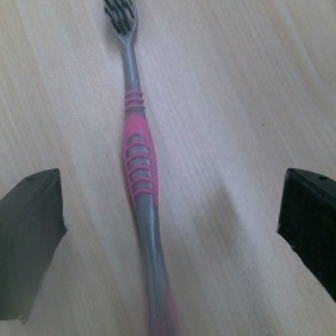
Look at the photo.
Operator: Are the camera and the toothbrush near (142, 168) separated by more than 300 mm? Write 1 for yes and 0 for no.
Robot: 0
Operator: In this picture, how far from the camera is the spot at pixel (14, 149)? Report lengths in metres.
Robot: 0.128 m
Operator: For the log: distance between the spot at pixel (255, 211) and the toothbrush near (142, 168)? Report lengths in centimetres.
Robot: 5.5 cm
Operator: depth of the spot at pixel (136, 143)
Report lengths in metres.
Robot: 0.126 m
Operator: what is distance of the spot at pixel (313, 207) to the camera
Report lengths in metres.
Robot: 0.084 m
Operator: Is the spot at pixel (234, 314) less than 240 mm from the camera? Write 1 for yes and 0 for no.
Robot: 1
